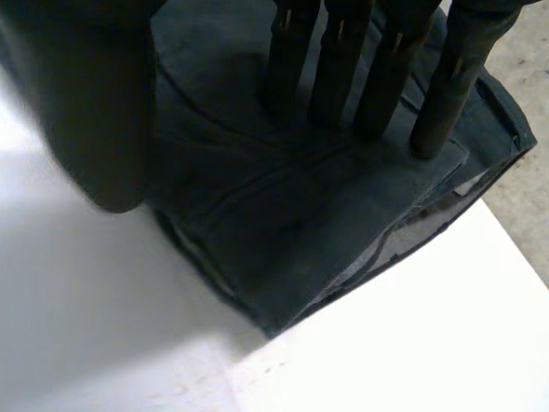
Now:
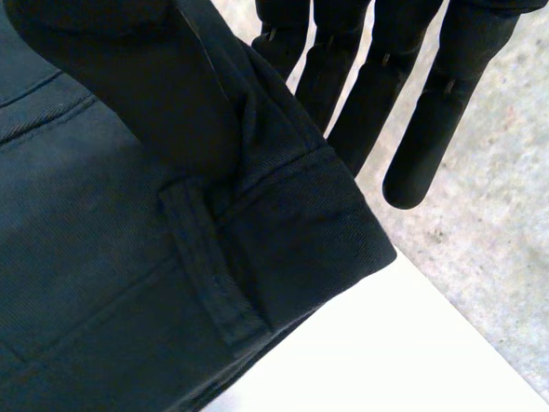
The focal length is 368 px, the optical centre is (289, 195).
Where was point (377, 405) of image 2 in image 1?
[469, 297]
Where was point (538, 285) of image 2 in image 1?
out of view
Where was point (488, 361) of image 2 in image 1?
out of view
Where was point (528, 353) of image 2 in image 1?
out of view
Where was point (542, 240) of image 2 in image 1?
out of view
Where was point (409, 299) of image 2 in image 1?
[478, 218]
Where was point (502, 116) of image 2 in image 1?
out of view
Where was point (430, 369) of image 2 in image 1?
[509, 288]
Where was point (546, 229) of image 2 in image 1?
out of view
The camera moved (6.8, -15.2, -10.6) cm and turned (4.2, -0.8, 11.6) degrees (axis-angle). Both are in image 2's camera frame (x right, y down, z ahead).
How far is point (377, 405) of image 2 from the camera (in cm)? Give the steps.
In image 1: (469, 297)
Lens distortion: small
Without the rotation = (469, 297) rotated by (-4.2, 0.8, -11.6) degrees = (499, 287)
Parallax in x = 499 - 377 = 122 px
Pixels from centre = 499 - 289 = 210 px
Depth = (focal length · move right - pixels from centre · move ahead) / parallax = (368 · 6.8 - 210 · (-10.6)) / 122 = (2502.4 - (-2226)) / 122 = 4728.4 / 122 = 38.8 cm
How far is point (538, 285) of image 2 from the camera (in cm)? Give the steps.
In image 1: out of view, so can't triangulate
Estimated depth ≈ 55.6 cm
